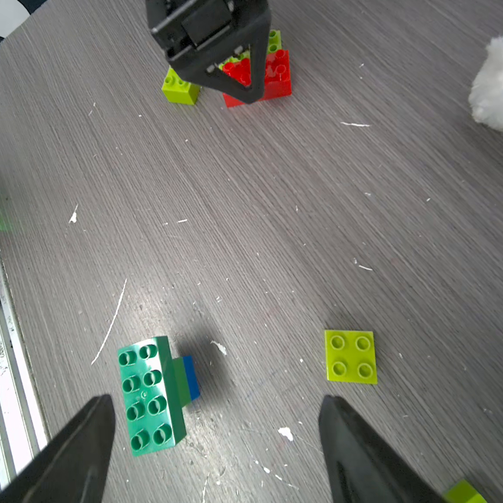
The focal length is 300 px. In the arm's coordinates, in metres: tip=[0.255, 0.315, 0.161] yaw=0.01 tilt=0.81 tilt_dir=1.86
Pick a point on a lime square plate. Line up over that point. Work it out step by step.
Lime square plate: pixel (350, 356)
Spot straight below the gripper: (277, 370)
Error right in the picture ~ 0.052 m
Error up in the picture ~ 0.011 m
Picture right, in the arm's axes = (cos(yaw), sin(yaw)) = (cos(0.01), sin(0.01)) = (1.000, 0.010)
Picture up, in the arm's axes = (-sin(yaw), cos(yaw)) = (-0.010, 1.000)
Move = error right * picture right + error up * picture up = 0.052 * (1.000, 0.010) + 0.011 * (-0.010, 1.000) = (0.052, 0.012) m
Goal = tip + move = (0.255, 0.315) + (0.052, 0.012) = (0.307, 0.327) m
Distance to move = sqrt(0.052**2 + 0.012**2) = 0.053 m
Lined up before the move (within 0.02 m)? 0.053 >= 0.02, so no
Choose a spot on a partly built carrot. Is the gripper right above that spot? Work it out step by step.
Partly built carrot: pixel (153, 396)
Spot straight below the gripper: (277, 370)
Error right in the picture ~ -0.074 m
Error up in the picture ~ -0.012 m
Picture right, in the arm's axes = (cos(yaw), sin(yaw)) = (cos(0.01), sin(0.01)) = (1.000, 0.010)
Picture up, in the arm's axes = (-sin(yaw), cos(yaw)) = (-0.010, 1.000)
Move = error right * picture right + error up * picture up = -0.074 * (1.000, 0.010) + (-0.012) * (-0.010, 1.000) = (-0.074, -0.013) m
Goal = tip + move = (0.255, 0.315) + (-0.074, -0.013) = (0.181, 0.302) m
Distance to move = sqrt((-0.074)**2 + (-0.013)**2) = 0.075 m
Lined up (within 0.02 m)? 0.075 >= 0.02, so no
